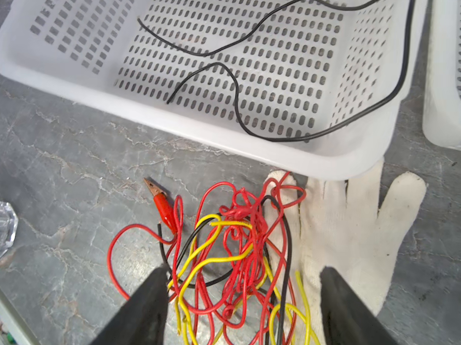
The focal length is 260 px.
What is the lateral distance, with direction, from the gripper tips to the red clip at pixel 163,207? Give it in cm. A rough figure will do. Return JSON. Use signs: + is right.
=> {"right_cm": -8}
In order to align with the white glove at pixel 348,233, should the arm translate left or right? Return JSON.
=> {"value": "right"}
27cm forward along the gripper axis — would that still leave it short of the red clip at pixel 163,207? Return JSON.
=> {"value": false}
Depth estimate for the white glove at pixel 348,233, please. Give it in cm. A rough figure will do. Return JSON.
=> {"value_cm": 22}
